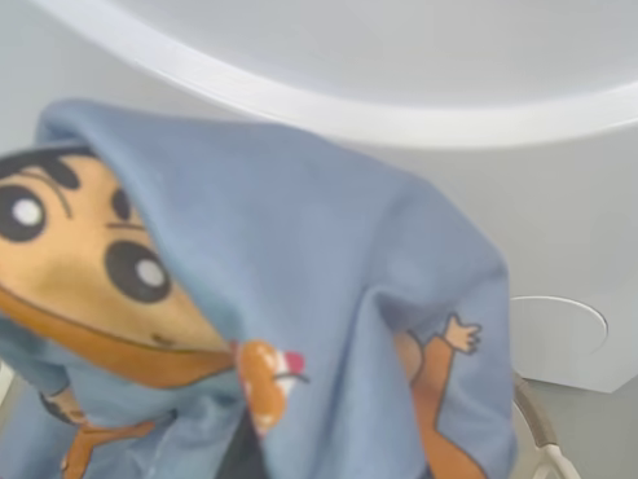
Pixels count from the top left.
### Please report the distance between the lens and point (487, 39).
28.2 cm.

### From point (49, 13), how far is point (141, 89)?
4.8 cm.

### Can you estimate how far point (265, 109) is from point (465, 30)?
9.7 cm.

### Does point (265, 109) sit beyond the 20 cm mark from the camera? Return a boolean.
True

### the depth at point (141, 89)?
29.4 cm.

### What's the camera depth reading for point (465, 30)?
28.0 cm.

